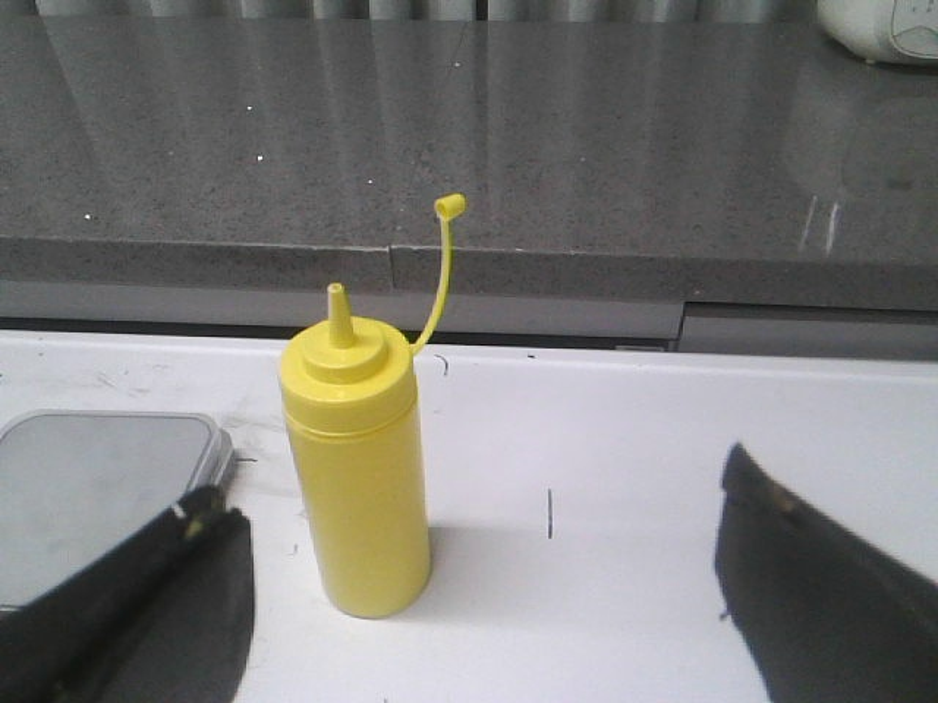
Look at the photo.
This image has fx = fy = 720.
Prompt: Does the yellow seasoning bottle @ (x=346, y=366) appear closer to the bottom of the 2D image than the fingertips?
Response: no

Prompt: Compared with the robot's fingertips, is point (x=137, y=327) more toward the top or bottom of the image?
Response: top

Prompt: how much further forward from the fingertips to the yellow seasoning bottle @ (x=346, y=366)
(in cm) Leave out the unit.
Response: 18.1

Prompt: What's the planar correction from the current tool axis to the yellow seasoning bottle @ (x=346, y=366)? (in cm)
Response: 5.4 to the left and 4.8 down

